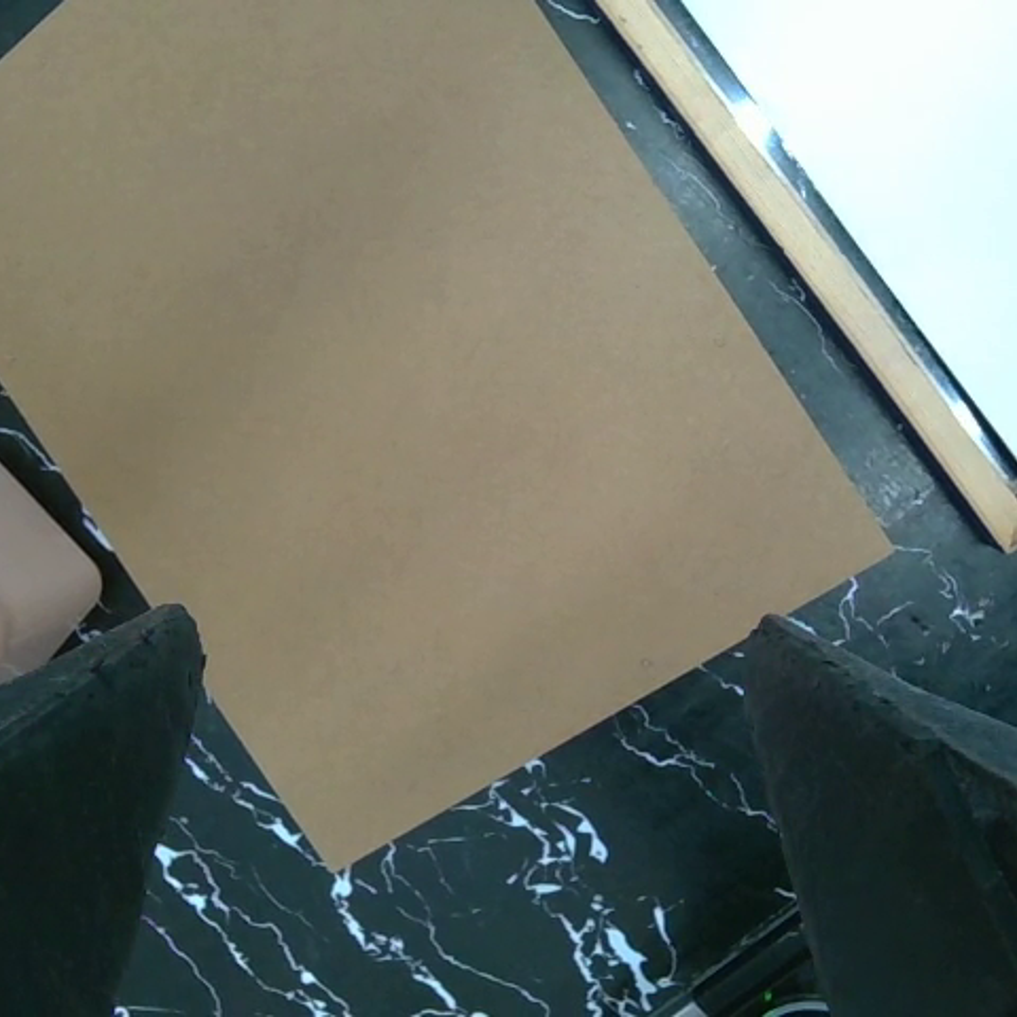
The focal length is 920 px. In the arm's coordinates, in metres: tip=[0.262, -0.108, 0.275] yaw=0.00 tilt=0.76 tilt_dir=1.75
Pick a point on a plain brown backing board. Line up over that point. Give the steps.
Plain brown backing board: pixel (297, 238)
Spot straight below the gripper: (571, 482)
Offset right in the image ≈ -0.124 m
Offset up in the image ≈ 0.106 m
Image right, in the arm's axes = (cos(yaw), sin(yaw)) = (cos(0.00), sin(0.00)) = (1.000, 0.000)
Image up, in the arm's axes = (-sin(yaw), cos(yaw)) = (0.000, 1.000)
Move = offset right · image right + offset up · image up = -0.124 · (1.000, 0.000) + 0.106 · (0.000, 1.000) = (-0.124, 0.106) m
Goal = tip + move = (0.262, -0.108) + (-0.124, 0.106) = (0.138, -0.002) m
Length of the move = √((-0.124)² + 0.106²) = 0.163 m
Lined up before moving (within 0.02 m)? 0.163 ≥ 0.02, so no
